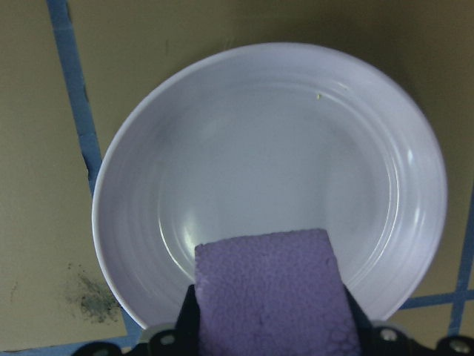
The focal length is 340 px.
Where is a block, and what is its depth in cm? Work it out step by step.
Position in the image: (269, 290)
Opposite edges: (197, 303), (345, 291)
Size in pixels = sqrt((345 - 197)^2 + (303 - 291)^2) = 148 px
Physical size: about 5.4 cm
Depth = focal length * physical size / size in pixels = 340 * 5.4 / 148 = 12.4 cm
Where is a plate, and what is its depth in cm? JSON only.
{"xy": [281, 148], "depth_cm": 20.1}
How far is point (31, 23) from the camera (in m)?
0.170
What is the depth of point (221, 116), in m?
0.190
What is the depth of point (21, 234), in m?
0.207
